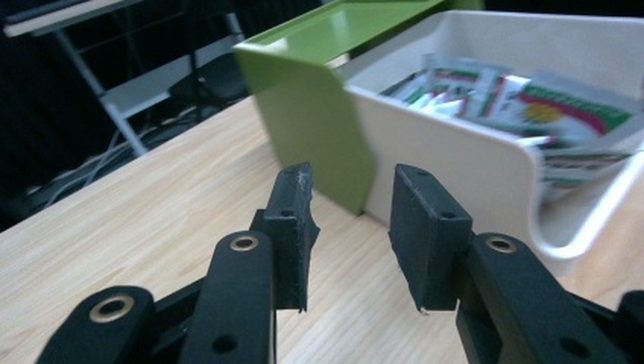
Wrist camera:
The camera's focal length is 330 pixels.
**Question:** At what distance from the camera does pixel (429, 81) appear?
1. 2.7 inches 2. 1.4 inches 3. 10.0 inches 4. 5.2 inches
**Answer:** 3

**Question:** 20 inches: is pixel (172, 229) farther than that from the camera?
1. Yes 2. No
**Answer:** 2

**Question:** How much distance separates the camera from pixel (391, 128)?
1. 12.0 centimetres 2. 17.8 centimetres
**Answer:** 2

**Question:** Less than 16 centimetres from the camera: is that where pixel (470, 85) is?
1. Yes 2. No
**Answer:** 2

